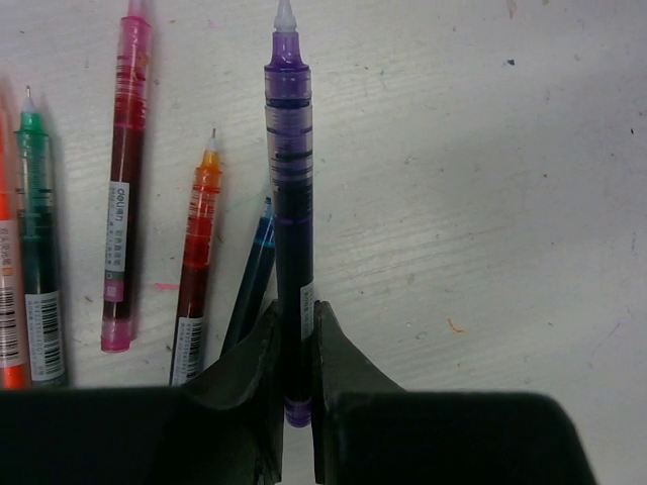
[request] I'd like the distance from the camera to point (226, 101).
[reply] Approximately 5.4 inches
[request] I'd like the distance from the camera to point (199, 282).
[reply] Approximately 5.4 inches
[request] I'd like the distance from the camera to point (86, 170).
[reply] Approximately 5.2 inches
[request] I'd like the distance from the camera to point (208, 375).
[reply] Approximately 3.3 inches
